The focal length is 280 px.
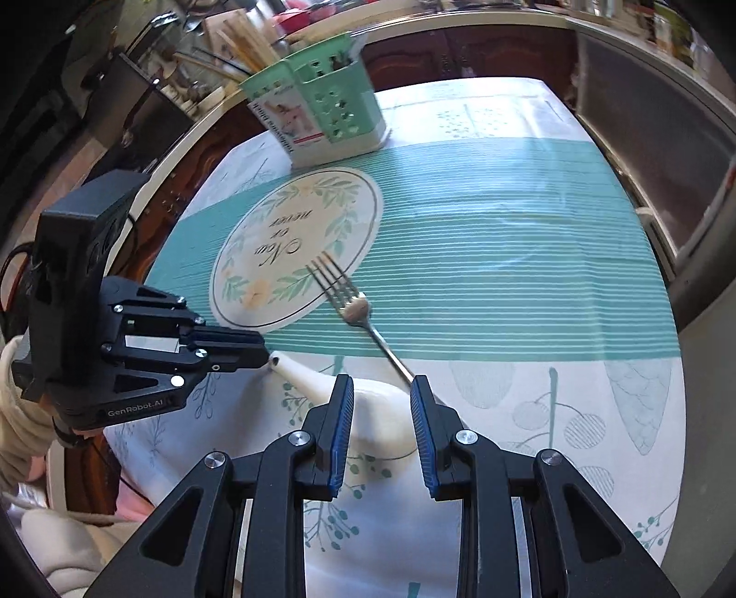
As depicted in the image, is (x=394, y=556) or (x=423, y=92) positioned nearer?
(x=394, y=556)

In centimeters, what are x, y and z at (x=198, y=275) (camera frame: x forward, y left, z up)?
(28.8, 21.5, 4.7)

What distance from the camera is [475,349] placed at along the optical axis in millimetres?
163

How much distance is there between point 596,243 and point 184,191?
1.007 metres

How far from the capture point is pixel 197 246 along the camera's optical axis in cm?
32.7

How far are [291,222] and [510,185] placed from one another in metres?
0.222

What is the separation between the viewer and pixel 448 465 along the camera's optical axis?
0.075m

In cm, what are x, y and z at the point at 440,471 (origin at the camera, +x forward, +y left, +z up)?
(7.3, -1.8, -4.6)

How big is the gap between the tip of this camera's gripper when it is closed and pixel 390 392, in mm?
26

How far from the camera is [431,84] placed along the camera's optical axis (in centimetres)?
42.4

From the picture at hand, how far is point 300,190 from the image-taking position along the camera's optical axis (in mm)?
308

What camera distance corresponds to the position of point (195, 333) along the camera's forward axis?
152 mm

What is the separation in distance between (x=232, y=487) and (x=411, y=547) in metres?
0.108

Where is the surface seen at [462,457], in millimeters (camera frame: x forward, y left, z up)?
(75, -25, -43)

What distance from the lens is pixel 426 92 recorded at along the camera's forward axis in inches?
15.79

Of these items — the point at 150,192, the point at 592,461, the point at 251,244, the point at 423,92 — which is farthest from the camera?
the point at 150,192

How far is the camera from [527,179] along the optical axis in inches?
8.76

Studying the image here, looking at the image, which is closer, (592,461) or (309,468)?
(309,468)

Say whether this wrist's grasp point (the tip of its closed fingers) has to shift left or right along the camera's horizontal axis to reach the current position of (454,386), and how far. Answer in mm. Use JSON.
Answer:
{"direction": "right", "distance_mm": 43}

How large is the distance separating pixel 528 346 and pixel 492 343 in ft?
0.075

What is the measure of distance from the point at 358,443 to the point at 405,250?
0.143 metres

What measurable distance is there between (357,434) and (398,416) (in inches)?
0.98

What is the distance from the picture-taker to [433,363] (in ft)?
0.545

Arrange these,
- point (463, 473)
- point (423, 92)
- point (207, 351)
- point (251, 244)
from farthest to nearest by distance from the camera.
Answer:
1. point (423, 92)
2. point (251, 244)
3. point (207, 351)
4. point (463, 473)

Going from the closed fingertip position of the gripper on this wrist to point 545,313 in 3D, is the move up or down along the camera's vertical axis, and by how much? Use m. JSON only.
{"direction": "up", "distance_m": 0.037}

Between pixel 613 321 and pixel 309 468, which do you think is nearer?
pixel 309 468

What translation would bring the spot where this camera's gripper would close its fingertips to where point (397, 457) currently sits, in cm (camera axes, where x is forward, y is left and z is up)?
(1.2, -0.9, -4.1)
